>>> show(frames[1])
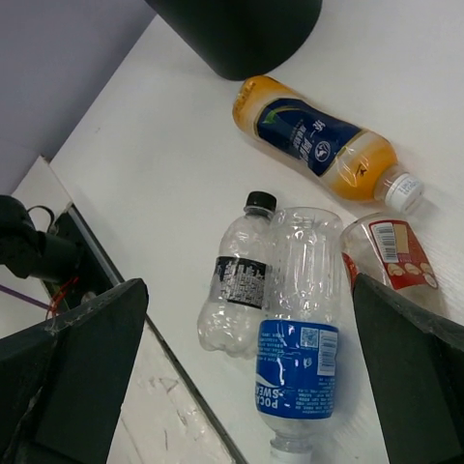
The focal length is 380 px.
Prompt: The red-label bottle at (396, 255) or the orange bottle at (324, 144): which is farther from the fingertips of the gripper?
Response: orange bottle

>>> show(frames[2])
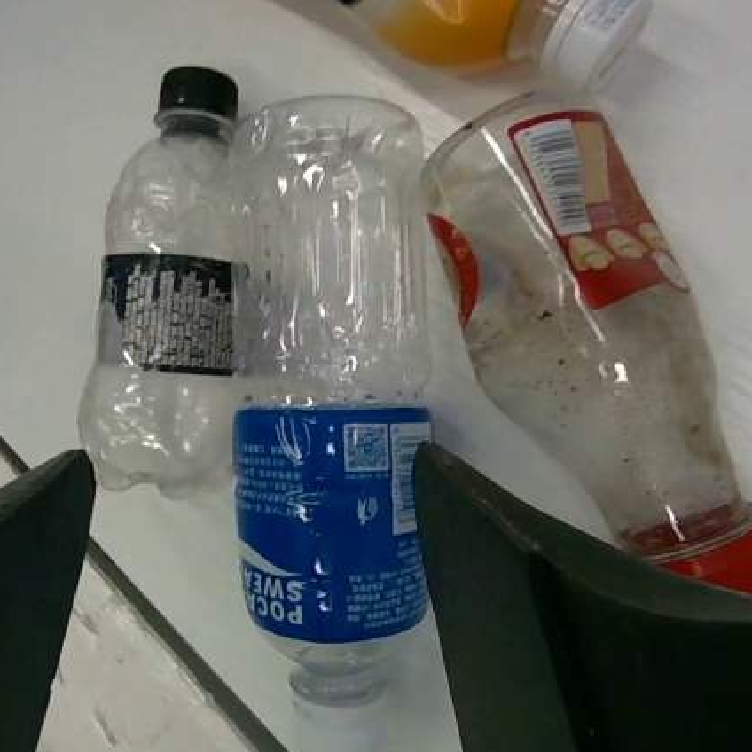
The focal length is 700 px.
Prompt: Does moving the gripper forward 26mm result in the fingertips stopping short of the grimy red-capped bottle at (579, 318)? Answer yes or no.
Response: yes

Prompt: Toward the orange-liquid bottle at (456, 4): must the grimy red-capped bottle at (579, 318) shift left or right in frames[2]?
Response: left

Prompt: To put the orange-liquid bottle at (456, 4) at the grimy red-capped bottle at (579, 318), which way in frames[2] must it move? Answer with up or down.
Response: down

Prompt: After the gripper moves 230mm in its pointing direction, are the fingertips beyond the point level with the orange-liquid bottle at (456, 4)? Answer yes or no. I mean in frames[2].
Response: yes

